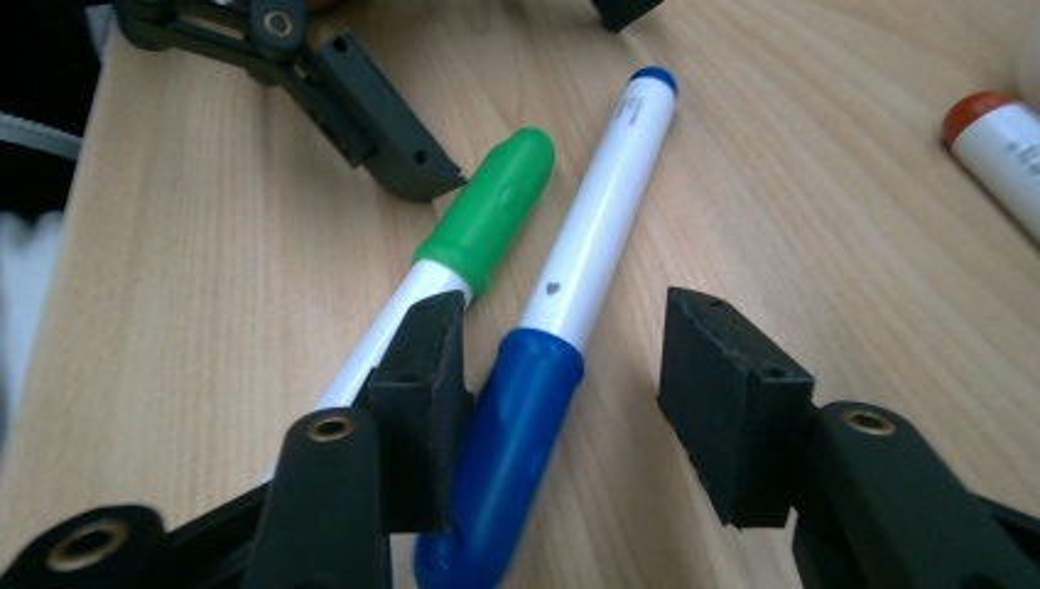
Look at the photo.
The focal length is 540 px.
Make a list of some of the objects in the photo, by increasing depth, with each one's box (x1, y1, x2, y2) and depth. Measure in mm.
- blue marker: [415, 66, 677, 589]; 91 mm
- green marker: [316, 128, 554, 410]; 116 mm
- red marker: [942, 93, 1040, 241]; 126 mm

